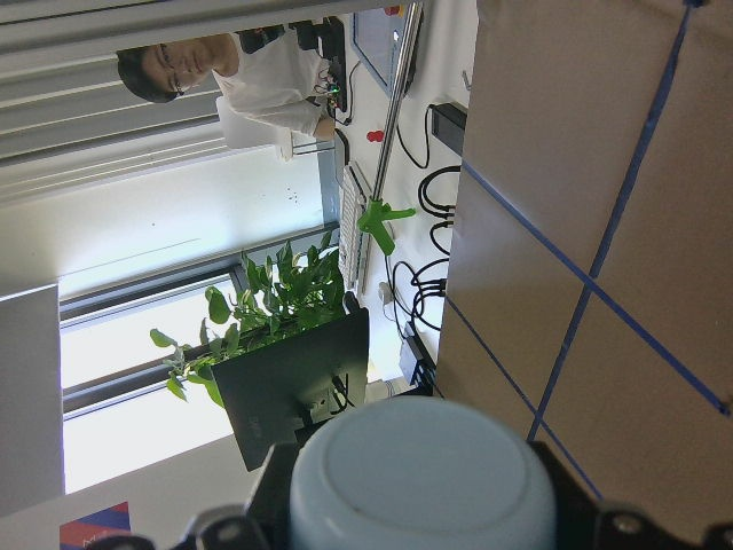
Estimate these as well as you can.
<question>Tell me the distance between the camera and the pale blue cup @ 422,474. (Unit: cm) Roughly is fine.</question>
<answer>Roughly 11 cm.</answer>
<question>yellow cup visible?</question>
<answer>No.</answer>
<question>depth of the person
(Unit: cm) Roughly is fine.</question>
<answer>Roughly 152 cm.</answer>
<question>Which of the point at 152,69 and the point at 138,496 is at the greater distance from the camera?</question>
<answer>The point at 138,496.</answer>
